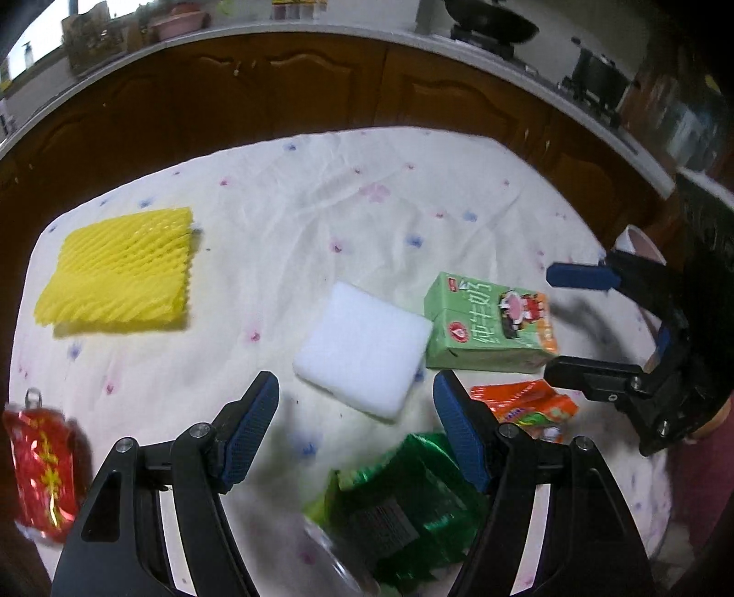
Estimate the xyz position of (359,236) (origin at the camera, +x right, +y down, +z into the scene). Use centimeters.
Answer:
(0.5, -4.8, 20.5)

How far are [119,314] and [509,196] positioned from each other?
0.374m

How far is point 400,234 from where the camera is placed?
0.694 feet

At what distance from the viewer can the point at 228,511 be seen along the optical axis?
0.105 m

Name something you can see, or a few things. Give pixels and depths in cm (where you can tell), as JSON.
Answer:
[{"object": "yellow foam net", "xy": [119, 267]}, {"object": "green milk carton", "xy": [491, 322], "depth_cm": 15.2}, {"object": "white foam block", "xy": [363, 349], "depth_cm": 14.2}, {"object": "orange snack wrapper", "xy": [528, 407], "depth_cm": 12.3}, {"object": "red packet", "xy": [41, 464]}, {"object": "green foil wrapper", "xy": [404, 505], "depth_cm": 9.9}]

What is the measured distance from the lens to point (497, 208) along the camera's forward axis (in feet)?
0.828

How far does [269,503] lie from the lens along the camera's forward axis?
0.366 feet

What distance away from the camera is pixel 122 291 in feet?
0.459

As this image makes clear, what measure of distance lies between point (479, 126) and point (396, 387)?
30.64 inches

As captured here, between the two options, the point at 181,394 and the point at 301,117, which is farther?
the point at 301,117

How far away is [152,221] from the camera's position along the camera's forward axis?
0.163 meters

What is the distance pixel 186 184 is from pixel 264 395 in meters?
0.226

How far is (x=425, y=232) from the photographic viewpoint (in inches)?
8.54

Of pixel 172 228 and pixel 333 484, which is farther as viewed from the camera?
pixel 172 228

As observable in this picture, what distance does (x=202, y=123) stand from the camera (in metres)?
0.866

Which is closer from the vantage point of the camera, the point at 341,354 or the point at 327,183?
the point at 341,354

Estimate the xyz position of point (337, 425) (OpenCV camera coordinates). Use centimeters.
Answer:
(-0.8, 6.4, 13.8)

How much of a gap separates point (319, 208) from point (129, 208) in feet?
0.627
